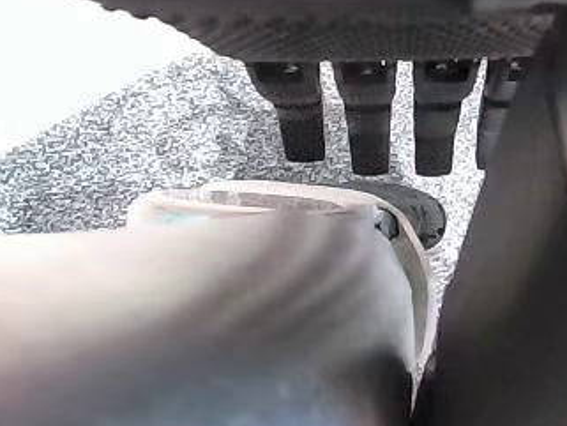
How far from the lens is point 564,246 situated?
0.05 m

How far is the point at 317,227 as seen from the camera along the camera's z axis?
128mm

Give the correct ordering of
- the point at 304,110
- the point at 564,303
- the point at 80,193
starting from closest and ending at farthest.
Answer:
the point at 564,303
the point at 304,110
the point at 80,193

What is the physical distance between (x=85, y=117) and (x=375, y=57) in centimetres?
45.1

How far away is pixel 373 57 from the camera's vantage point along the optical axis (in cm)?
8.3

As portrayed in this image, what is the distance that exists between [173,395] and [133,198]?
1.424 ft

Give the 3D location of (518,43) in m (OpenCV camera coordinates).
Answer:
(0.032, -0.023, 0.067)

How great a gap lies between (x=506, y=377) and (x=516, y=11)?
0.04 metres

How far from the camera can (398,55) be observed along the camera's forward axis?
8.1 cm

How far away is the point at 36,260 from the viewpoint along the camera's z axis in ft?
0.30

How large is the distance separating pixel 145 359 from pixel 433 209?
415 mm

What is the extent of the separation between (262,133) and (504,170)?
1.409ft

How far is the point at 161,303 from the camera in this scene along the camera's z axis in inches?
3.44

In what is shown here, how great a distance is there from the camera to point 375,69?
0.370ft

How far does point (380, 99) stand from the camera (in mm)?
141

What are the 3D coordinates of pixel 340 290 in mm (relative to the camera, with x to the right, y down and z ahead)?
(11, 15, 106)

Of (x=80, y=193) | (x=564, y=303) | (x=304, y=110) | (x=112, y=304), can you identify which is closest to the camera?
(x=564, y=303)

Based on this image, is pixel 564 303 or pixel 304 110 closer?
pixel 564 303

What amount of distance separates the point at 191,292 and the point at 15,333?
0.03 metres

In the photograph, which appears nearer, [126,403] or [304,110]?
[126,403]

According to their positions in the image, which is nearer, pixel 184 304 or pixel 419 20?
pixel 419 20

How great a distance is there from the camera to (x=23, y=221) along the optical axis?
497 millimetres

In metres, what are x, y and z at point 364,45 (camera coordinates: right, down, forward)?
(0.012, -0.025, 0.079)
